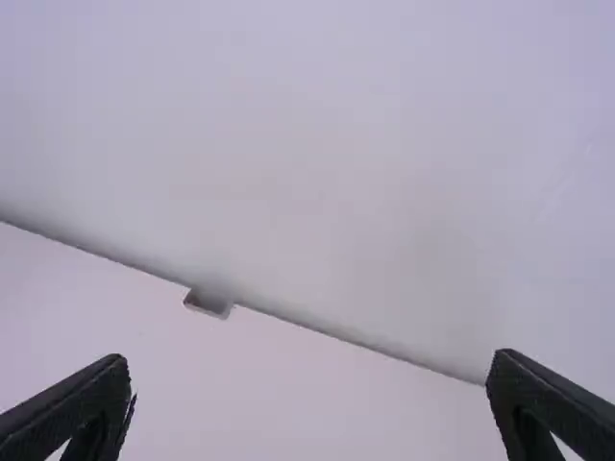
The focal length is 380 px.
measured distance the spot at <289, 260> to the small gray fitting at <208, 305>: 145 mm
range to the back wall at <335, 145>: 377 mm
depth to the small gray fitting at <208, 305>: 535 mm
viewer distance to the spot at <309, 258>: 474 mm
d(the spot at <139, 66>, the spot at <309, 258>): 283 mm
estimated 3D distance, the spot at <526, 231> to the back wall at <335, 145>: 210 mm
